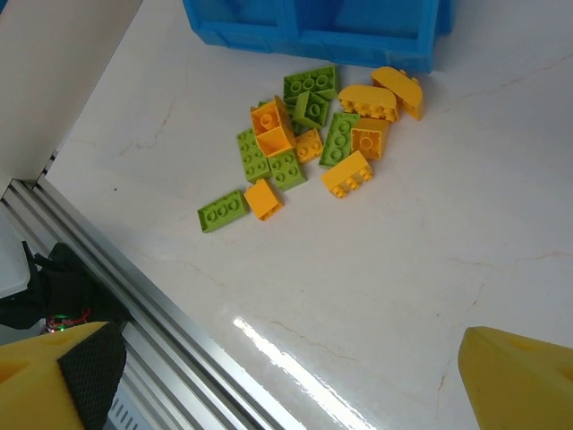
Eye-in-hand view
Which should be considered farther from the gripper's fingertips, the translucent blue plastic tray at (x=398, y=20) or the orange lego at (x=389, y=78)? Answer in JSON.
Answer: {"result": "translucent blue plastic tray"}
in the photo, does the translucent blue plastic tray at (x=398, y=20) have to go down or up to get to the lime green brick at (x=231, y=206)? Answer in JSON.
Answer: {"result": "down"}
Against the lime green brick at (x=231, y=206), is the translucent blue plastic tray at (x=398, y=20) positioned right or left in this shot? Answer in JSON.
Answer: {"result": "right"}
